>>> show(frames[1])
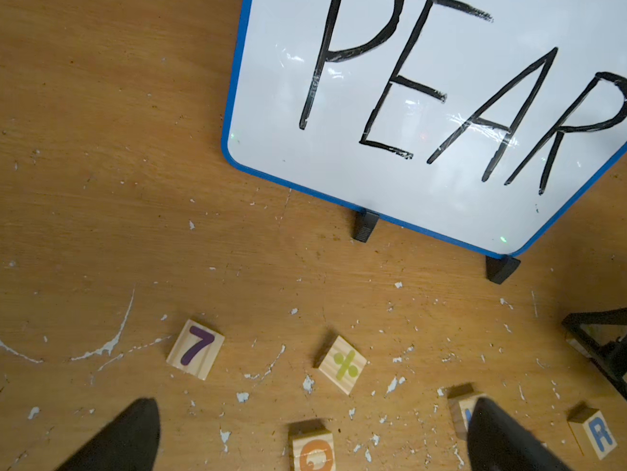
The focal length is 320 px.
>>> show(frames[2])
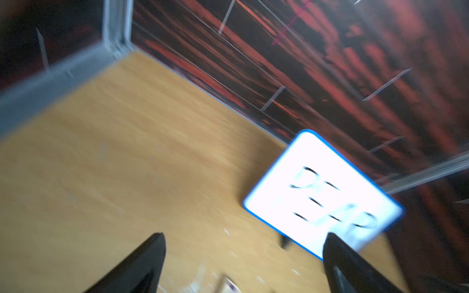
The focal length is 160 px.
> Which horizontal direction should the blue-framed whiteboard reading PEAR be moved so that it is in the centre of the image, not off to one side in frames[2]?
Left.
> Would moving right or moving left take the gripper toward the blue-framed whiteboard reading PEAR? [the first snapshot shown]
Right.
